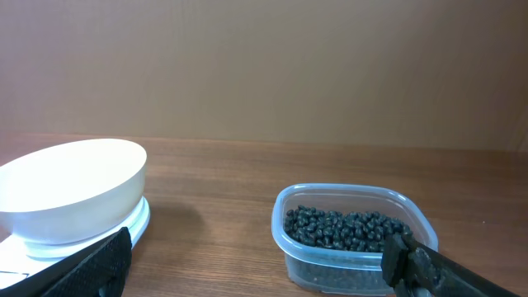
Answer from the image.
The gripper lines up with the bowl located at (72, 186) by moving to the left.
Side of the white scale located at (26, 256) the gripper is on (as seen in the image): right
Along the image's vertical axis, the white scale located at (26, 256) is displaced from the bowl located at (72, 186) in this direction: down.
